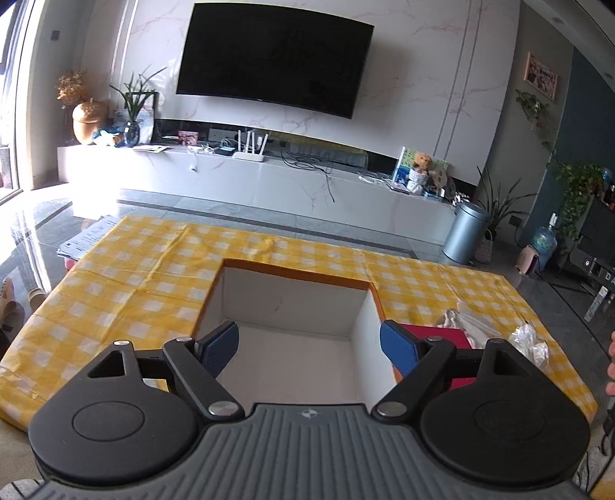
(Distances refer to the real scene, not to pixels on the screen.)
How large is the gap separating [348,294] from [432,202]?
168.9cm

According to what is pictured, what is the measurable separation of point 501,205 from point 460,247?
763mm

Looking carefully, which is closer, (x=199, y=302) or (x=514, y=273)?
(x=199, y=302)

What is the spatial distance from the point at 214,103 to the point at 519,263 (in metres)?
2.702

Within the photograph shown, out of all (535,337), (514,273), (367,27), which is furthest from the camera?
(514,273)

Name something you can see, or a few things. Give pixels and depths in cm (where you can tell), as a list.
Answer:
- low white TV bench (246, 181): 173.6 cm
- metal bin (465, 235): 173.0 cm
- clear crinkled plastic bag (531, 342)
- water jug (544, 240)
- yellow checked cloth (127, 292): 41.7 cm
- open box (292, 304): 41.1 cm

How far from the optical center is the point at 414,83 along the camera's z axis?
64.17 inches

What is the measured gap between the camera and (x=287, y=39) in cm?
140.3

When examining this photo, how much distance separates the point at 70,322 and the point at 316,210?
162.7cm

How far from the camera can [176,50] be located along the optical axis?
1.456 metres

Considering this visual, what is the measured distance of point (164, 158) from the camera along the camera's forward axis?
5.335 ft

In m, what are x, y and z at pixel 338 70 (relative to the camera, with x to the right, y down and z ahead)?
(0.183, -1.158, 1.512)

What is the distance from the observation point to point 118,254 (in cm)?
49.4

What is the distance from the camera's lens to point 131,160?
5.286ft

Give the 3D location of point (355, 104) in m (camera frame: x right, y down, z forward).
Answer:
(0.314, -1.024, 1.724)

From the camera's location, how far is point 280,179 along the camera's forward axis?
173.7cm

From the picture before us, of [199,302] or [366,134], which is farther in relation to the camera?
[366,134]

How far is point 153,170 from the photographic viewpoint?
1.662 metres
